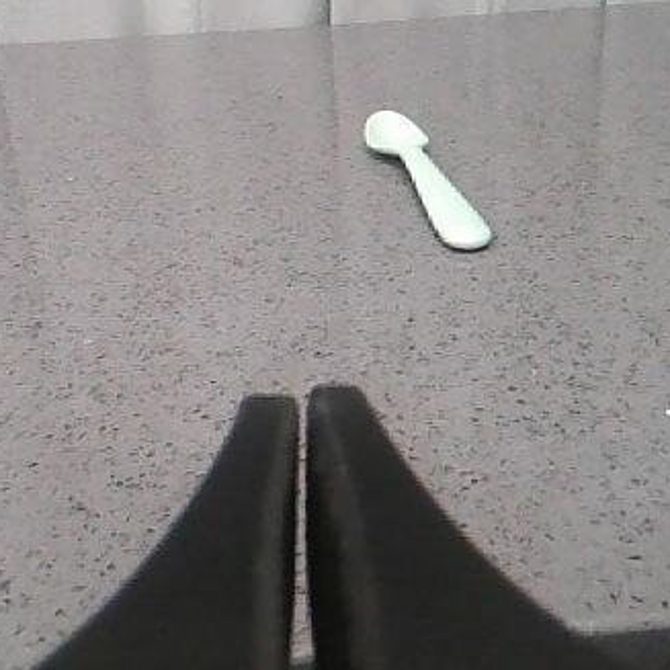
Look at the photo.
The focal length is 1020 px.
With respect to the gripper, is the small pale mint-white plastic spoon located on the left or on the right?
Right.
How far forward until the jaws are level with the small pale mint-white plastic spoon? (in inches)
17 inches.
